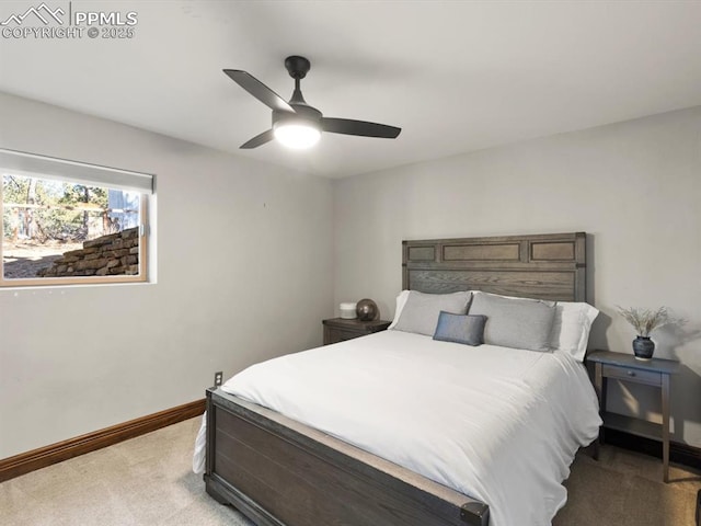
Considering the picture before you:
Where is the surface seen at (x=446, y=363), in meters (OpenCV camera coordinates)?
(0.60, 0.62, 2.22)

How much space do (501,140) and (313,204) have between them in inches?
85.5

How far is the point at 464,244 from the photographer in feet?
11.3

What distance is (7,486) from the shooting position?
2.16 metres

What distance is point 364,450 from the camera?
4.69ft

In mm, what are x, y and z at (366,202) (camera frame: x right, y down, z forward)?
(190, -727, 4266)

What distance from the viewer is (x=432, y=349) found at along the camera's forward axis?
8.51 feet

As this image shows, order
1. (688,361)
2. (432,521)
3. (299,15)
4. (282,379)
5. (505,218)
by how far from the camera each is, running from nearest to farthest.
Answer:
(432,521)
(299,15)
(282,379)
(688,361)
(505,218)

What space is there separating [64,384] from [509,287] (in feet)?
11.6

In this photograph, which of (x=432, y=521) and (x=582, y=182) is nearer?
(x=432, y=521)

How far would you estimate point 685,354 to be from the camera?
247cm

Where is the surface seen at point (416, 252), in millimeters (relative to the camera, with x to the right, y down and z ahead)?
(704, -110, 3789)

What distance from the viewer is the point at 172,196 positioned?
3068mm

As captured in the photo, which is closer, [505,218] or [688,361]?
[688,361]

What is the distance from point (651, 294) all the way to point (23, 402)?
4.37m

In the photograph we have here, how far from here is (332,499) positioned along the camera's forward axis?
1.47 meters

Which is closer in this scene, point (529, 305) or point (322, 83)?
point (322, 83)

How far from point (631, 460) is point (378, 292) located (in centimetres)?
256

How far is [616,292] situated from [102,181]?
399 centimetres

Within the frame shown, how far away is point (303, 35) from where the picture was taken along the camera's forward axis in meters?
1.71

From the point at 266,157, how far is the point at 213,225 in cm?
89

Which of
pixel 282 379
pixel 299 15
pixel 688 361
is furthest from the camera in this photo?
pixel 688 361

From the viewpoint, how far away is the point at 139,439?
2746 mm
